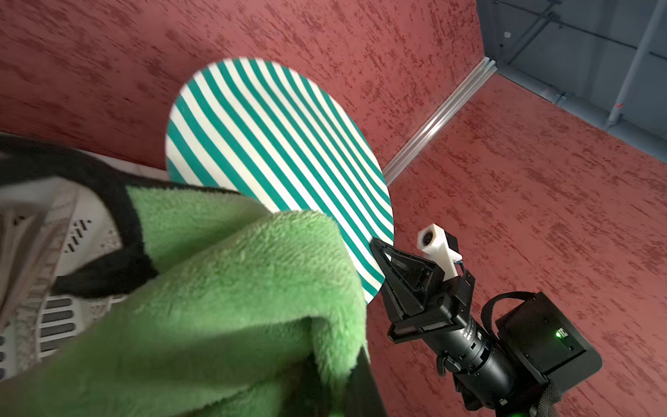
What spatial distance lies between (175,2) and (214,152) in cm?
28.4

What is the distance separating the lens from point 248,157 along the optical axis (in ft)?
0.742

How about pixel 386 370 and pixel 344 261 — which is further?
pixel 386 370

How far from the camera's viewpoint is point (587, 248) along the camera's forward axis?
1.809 ft

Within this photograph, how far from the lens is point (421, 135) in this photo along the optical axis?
801 mm

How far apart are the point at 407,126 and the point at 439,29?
0.785ft

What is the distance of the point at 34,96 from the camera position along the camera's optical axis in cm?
34.9

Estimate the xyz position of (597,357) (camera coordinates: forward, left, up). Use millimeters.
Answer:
(241, -242, -128)

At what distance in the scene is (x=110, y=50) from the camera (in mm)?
351

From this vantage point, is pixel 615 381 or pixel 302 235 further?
pixel 615 381

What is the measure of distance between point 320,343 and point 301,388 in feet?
0.037

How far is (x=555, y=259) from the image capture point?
0.579 meters

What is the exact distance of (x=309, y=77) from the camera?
1.657ft

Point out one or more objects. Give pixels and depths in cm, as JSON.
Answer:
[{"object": "cloth", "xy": [228, 312], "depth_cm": 7.1}]

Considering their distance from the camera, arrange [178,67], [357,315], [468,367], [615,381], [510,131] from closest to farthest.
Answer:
[357,315], [468,367], [178,67], [615,381], [510,131]

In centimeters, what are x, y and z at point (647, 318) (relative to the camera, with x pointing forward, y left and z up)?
(48.5, -58.5, -19.0)

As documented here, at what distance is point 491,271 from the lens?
645 mm
